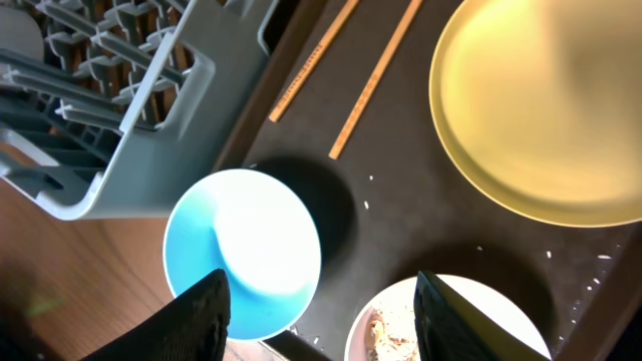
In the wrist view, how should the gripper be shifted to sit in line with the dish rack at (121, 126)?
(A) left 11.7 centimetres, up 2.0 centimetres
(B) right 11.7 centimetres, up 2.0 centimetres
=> (A)
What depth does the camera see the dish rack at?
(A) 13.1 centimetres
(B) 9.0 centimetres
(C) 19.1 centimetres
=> (C)
